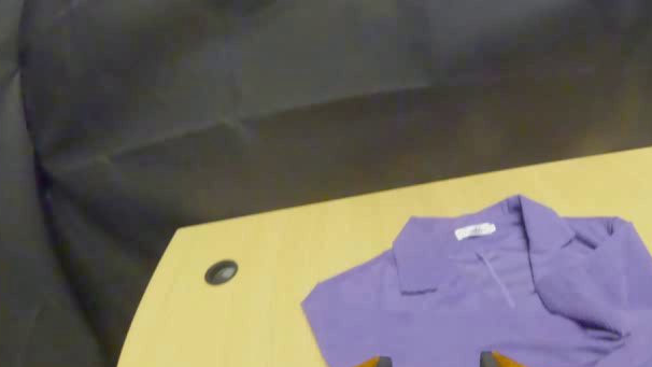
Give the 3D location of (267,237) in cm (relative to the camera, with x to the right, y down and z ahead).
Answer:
(-10.4, 10.1, 58.3)

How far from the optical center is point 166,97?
607 mm

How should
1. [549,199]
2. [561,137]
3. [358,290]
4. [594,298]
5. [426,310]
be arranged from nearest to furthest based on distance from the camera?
[594,298], [426,310], [358,290], [549,199], [561,137]

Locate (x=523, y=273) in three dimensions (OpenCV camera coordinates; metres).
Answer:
(0.225, 0.121, 0.339)

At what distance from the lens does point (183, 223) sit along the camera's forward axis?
729mm

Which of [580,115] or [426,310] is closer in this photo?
[426,310]

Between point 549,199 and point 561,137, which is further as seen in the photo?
point 561,137

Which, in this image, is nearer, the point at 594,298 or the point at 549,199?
the point at 594,298

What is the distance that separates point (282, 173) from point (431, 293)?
377mm

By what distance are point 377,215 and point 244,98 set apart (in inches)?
12.81

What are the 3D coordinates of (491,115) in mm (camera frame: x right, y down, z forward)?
(278, -139, 535)

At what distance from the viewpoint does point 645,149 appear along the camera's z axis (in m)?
0.51

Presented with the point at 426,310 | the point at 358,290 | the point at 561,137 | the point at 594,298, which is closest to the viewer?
the point at 594,298

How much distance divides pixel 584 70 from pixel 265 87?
1.871 feet

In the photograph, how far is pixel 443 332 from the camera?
0.30m

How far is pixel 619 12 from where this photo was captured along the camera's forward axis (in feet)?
1.26

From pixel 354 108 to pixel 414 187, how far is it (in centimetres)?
19.8

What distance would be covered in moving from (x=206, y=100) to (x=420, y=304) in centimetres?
52.2

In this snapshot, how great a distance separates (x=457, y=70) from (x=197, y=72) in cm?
45.9

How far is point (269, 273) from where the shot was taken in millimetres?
488

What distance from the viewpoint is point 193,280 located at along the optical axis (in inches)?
20.70

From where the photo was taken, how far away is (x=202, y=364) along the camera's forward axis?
1.168 feet

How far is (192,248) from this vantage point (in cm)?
62.1
